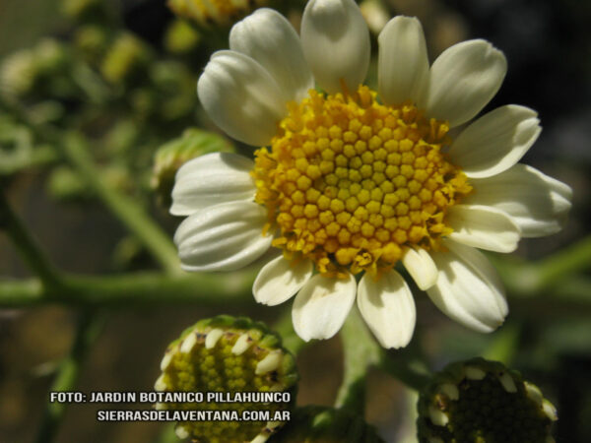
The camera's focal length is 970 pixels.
Along the camera's viewing axis, the green flower bud near [180, 157] is 2.0 in out.
